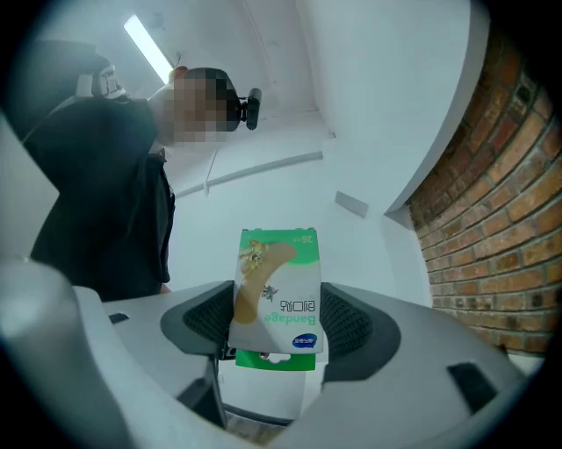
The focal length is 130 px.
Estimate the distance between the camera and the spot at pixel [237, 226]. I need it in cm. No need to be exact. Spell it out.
one hundred fifteen centimetres

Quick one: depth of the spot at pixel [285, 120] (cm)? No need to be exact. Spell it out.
one hundred sixty centimetres

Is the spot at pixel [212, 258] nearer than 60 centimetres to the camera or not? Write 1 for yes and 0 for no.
0

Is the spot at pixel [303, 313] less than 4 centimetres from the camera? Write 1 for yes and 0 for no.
0

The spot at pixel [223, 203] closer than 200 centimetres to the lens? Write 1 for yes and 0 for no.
1

